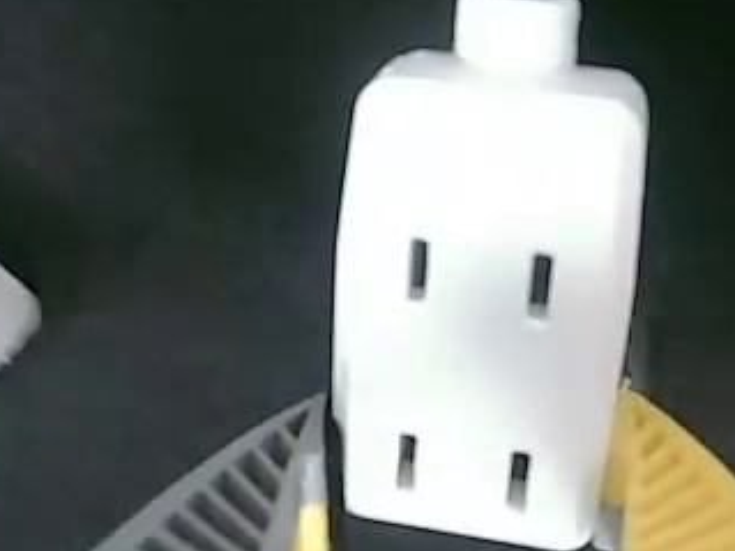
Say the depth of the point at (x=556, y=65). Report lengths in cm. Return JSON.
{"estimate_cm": 10.4}
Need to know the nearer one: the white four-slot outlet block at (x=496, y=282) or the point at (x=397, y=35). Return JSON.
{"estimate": "white four-slot outlet block at (x=496, y=282)"}
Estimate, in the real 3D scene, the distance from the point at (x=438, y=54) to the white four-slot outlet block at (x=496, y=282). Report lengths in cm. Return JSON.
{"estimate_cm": 2.4}
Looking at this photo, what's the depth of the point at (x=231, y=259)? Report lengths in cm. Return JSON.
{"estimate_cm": 14.3}
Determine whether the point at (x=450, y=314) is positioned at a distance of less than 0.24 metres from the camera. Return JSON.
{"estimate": true}
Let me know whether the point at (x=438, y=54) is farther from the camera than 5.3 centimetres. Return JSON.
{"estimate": true}
